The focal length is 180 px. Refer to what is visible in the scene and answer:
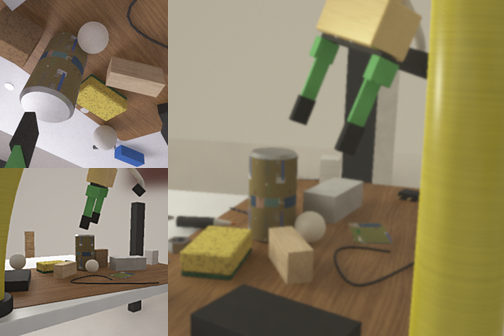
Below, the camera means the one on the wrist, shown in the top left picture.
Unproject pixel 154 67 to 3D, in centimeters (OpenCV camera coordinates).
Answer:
(11.2, -2.7, 28.7)

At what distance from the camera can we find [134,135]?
1.457 feet

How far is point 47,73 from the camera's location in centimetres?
20.3

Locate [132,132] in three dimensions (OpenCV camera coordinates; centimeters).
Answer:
(11.9, 11.9, 43.6)

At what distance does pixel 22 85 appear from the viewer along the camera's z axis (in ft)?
1.250

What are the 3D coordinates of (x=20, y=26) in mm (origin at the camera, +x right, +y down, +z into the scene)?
(-88, -80, 249)

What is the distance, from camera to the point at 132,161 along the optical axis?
48.8 centimetres

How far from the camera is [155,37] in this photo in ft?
0.836

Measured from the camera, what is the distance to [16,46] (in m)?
0.224

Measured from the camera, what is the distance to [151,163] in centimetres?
53.9

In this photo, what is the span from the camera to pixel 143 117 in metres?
0.387

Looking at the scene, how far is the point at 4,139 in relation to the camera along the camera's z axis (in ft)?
7.455
